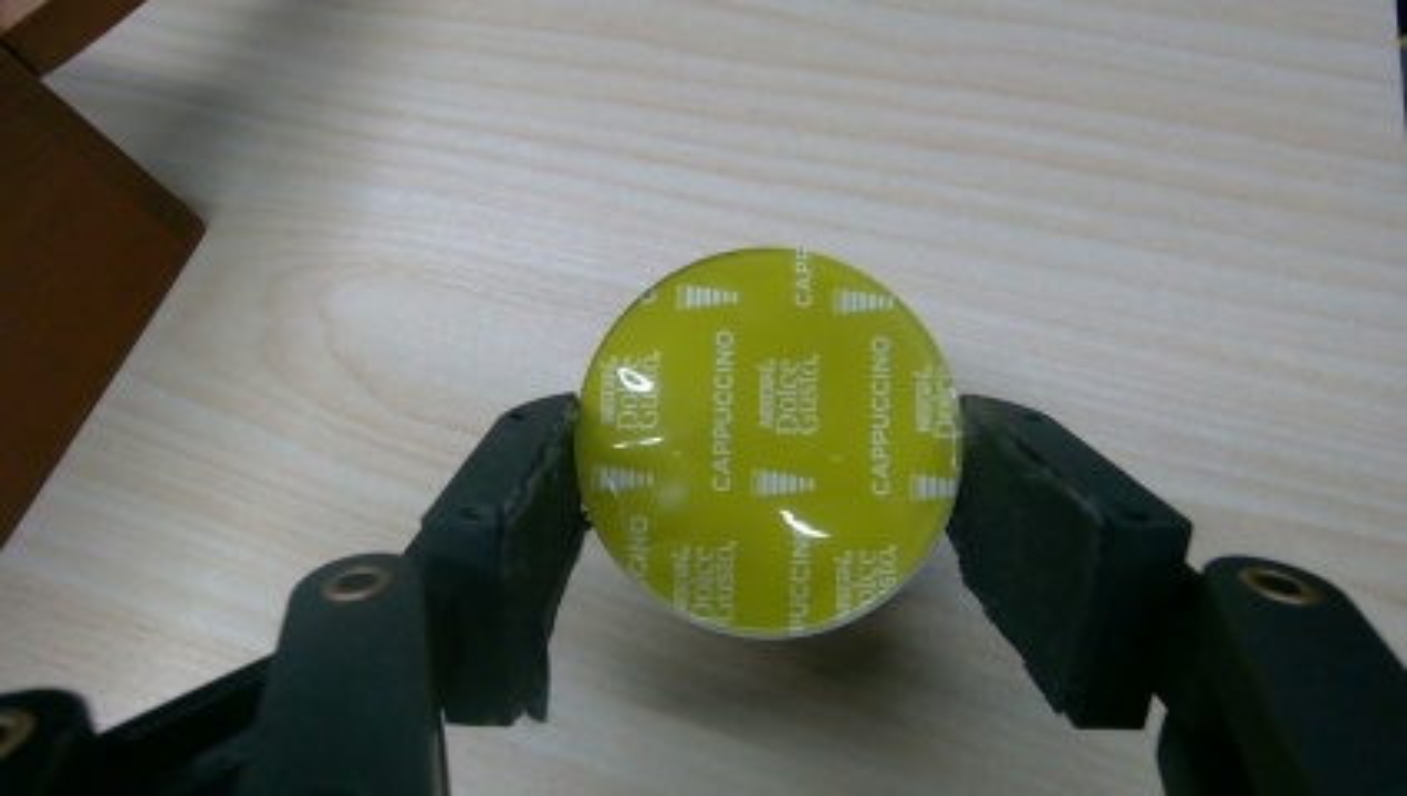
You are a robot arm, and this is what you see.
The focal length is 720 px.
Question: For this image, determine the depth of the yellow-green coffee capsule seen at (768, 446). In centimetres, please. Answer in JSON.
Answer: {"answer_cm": 8}

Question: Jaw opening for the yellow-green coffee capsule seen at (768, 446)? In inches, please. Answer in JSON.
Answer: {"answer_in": 2}

